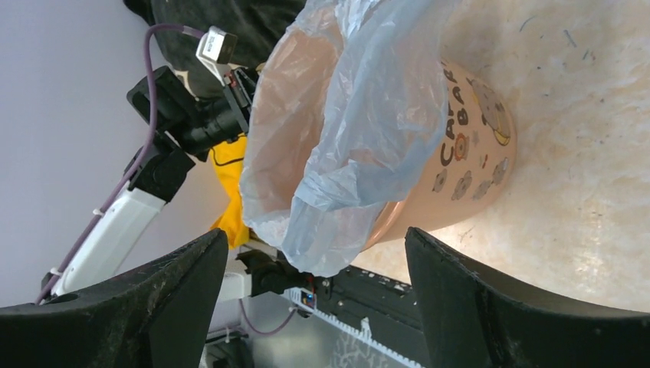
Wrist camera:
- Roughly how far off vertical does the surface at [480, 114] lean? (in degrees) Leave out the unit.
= 1
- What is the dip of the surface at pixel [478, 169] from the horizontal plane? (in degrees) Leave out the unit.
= 88
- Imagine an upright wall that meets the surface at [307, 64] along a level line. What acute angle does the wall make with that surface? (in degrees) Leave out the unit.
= 10
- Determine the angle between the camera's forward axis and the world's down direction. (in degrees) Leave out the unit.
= 49
